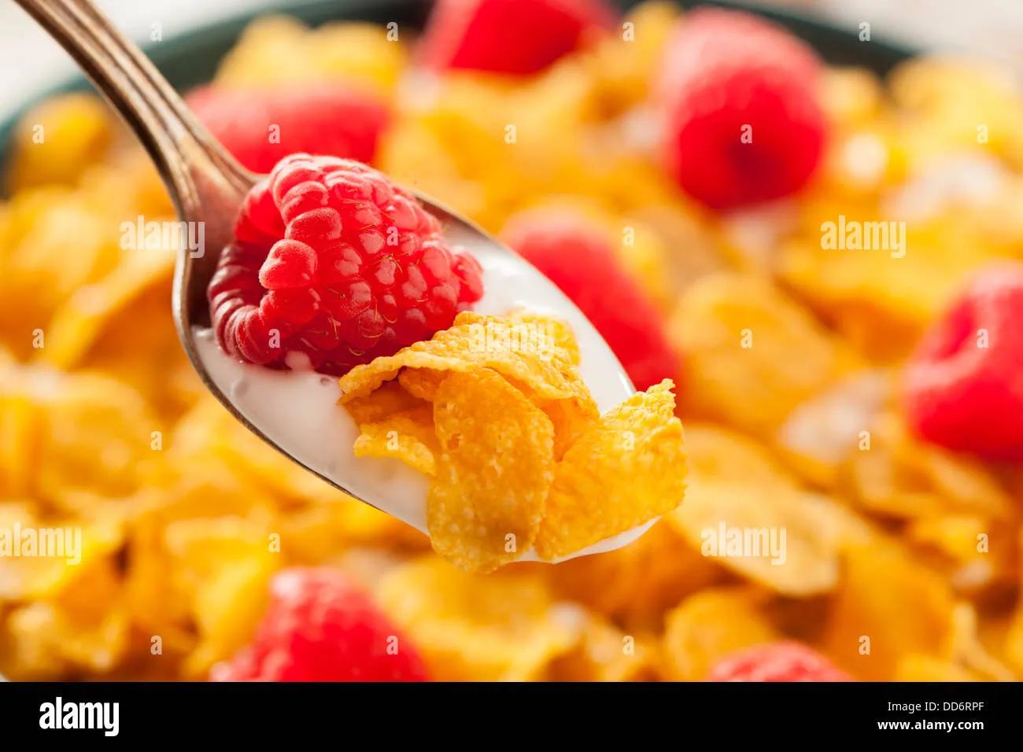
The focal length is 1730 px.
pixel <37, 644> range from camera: 180 mm
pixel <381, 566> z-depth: 193 mm
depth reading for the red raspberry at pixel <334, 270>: 148 mm
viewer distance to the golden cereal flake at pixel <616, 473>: 148 mm
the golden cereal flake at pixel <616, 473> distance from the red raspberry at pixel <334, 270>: 30 mm
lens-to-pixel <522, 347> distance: 150 mm
